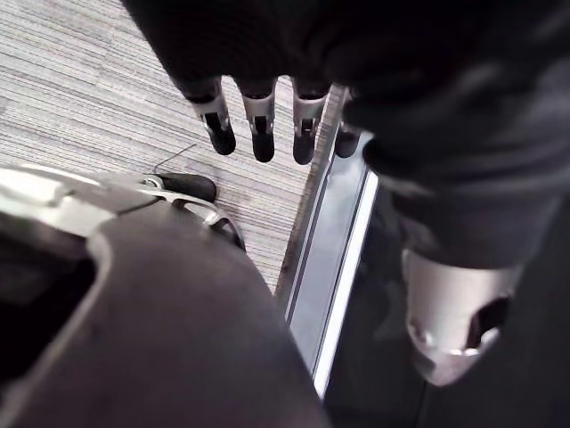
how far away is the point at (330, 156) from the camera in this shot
48.6 centimeters.
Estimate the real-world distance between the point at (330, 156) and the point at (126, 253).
43.6 centimeters.
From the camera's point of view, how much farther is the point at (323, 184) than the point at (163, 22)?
41.2 centimeters.
